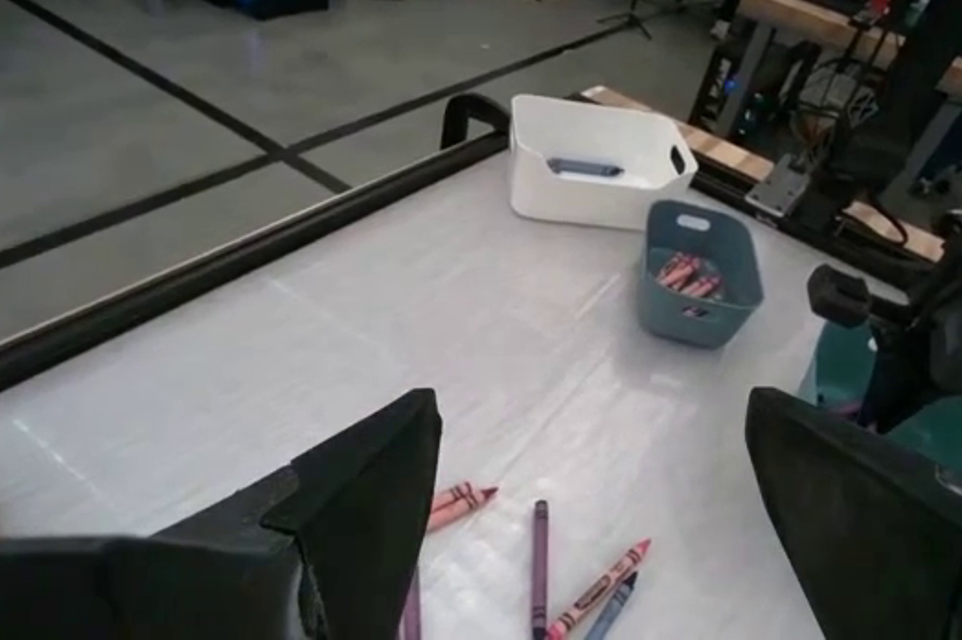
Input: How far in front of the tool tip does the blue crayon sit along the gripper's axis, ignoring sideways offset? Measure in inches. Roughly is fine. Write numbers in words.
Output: Seven inches
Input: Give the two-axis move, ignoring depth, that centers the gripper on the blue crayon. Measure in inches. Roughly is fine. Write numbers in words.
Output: Right one inch; down nine inches
